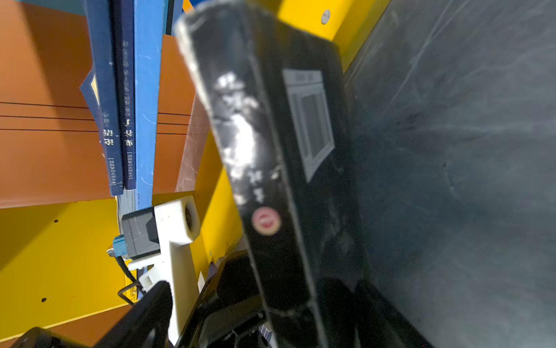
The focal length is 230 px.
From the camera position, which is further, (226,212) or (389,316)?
(226,212)

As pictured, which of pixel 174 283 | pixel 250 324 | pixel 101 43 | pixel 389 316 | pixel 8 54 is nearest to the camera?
pixel 389 316

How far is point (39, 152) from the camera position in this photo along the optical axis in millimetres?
536

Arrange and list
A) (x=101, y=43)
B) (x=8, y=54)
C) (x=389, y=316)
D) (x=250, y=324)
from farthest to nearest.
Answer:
(x=8, y=54) → (x=250, y=324) → (x=101, y=43) → (x=389, y=316)

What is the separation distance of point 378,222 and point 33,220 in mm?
555

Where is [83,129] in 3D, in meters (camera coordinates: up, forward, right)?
(0.105, 0.535, -0.487)

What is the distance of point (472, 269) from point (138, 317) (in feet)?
0.49

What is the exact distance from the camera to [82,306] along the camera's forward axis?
0.35 meters

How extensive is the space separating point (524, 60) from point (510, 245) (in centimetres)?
7.5

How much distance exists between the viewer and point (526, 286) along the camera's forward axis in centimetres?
11.1

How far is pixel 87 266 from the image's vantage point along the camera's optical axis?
0.39 meters

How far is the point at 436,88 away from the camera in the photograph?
0.431 feet

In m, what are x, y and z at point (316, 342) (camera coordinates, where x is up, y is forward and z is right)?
(-0.043, 0.067, 0.010)

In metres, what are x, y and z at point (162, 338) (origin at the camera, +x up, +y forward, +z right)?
(-0.058, 0.087, -0.044)

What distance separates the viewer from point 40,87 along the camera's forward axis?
42.8cm

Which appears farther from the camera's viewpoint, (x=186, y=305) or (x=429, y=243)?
(x=186, y=305)

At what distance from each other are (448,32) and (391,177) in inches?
3.16

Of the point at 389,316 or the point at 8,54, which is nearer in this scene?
the point at 389,316

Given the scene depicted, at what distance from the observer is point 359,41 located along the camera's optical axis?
0.16 m

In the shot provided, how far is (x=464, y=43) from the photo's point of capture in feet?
0.39

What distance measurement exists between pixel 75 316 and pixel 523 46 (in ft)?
1.80

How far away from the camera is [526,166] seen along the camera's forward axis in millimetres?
107

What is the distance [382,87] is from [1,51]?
61.5 cm
